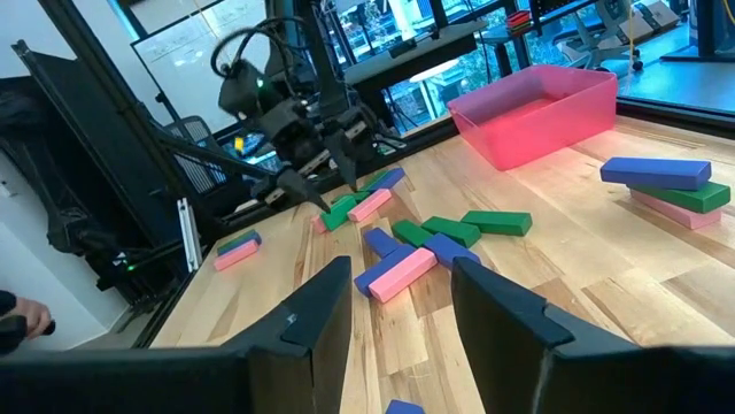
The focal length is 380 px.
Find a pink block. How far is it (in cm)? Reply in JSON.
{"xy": [419, 262], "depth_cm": 38.8}
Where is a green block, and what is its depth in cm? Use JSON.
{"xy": [507, 223], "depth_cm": 38.9}
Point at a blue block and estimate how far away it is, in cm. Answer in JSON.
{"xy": [672, 174], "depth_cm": 30.1}
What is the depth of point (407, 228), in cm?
46.6
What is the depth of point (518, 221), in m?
0.384
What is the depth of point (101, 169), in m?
2.163
